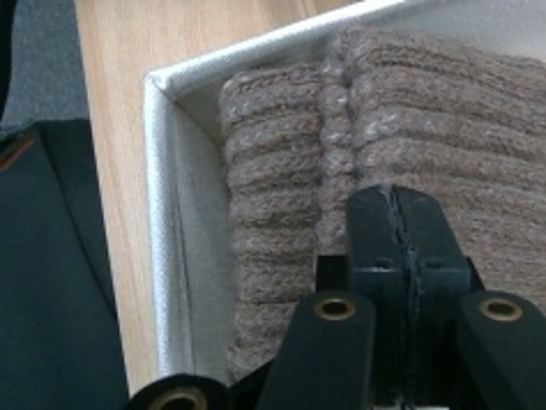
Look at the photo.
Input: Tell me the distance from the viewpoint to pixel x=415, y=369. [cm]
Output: About 8cm
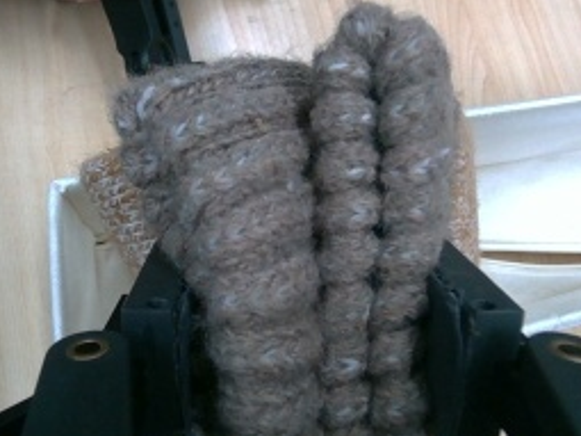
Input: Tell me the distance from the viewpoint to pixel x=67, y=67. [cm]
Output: About 31cm
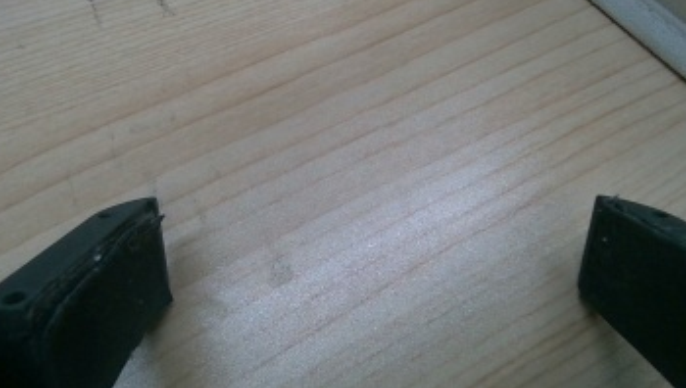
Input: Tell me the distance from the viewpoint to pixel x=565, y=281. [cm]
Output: About 10cm
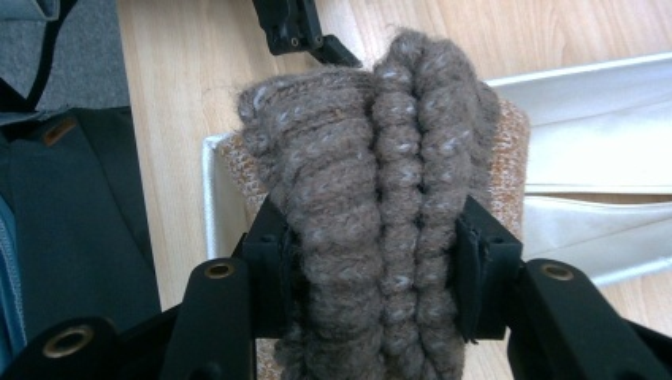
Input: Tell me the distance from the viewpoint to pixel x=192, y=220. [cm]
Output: About 24cm
